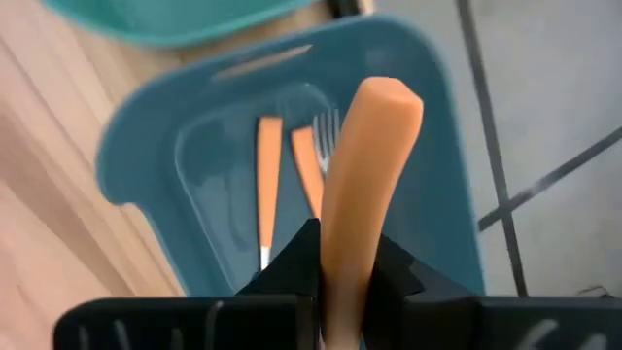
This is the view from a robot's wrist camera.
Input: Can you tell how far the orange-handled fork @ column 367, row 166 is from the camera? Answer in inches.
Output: Relative to the camera, the orange-handled fork @ column 367, row 166 sits at a depth of 2.4 inches.
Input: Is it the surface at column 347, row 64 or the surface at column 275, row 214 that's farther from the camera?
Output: Given the surface at column 347, row 64 and the surface at column 275, row 214, the farther one from the lens is the surface at column 275, row 214.
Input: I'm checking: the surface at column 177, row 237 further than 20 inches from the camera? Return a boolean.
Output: False
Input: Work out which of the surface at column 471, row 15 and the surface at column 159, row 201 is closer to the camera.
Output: Between the surface at column 471, row 15 and the surface at column 159, row 201, the one more in the foreground is the surface at column 159, row 201.
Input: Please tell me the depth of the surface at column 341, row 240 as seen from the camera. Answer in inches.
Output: In this image, the depth of the surface at column 341, row 240 is roughly 2.7 inches.
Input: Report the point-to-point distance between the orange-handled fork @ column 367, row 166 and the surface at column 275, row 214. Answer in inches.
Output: As the crow flies, the orange-handled fork @ column 367, row 166 to the surface at column 275, row 214 is 8.7 inches.
